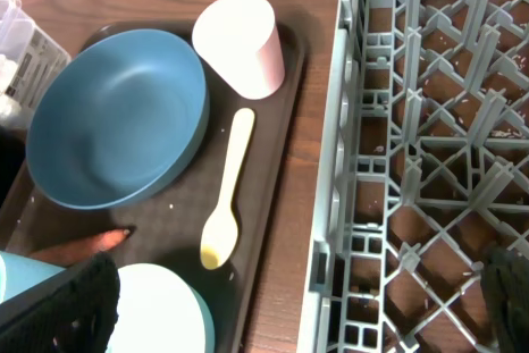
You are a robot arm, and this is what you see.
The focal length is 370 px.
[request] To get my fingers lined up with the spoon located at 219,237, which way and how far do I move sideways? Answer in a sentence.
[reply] The lateral offset of the spoon located at 219,237 from the gripper fingertips is 6.7 centimeters left.
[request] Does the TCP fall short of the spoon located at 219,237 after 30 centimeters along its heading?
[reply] no
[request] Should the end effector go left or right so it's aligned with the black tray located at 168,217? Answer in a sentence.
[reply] For alignment with the black tray located at 168,217, the direction of travel is left.
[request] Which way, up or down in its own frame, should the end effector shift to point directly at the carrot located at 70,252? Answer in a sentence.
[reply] In the gripper's frame, the vertical direction toward the carrot located at 70,252 is down.
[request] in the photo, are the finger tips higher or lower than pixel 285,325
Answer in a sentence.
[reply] The finger tips are higher in the photo.
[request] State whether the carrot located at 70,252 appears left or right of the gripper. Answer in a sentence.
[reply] To line up with the carrot located at 70,252, the gripper must shift left.
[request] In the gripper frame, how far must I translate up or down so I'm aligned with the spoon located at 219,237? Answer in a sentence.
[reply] The TCP, moving up or down in the tool frame to center on the spoon located at 219,237, needs to go 14.0 centimeters down.
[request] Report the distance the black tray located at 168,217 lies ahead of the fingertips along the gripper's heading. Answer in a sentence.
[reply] The along-axis distance from the fingertips to the black tray located at 168,217 works out to 22.5 centimeters.
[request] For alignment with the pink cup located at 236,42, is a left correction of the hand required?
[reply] yes
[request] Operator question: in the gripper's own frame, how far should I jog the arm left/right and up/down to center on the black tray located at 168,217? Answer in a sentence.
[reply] In the gripper's own frame, pointing the fingers straight at the black tray located at 168,217 calls for a shift of 12.2 centimeters left and 14.0 centimeters down.
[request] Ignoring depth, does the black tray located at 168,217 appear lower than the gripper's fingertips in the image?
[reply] No.
